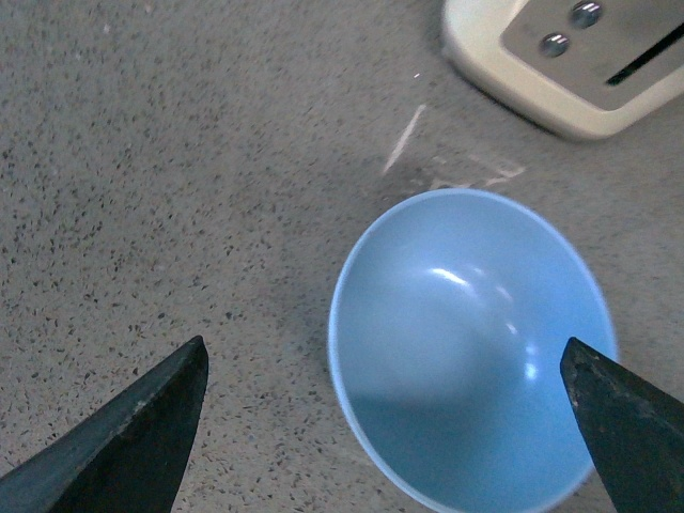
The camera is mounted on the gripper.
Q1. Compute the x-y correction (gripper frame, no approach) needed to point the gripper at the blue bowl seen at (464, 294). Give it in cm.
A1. 5.8 right, 6.2 down

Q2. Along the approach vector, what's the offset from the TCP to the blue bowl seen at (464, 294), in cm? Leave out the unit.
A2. 11.5

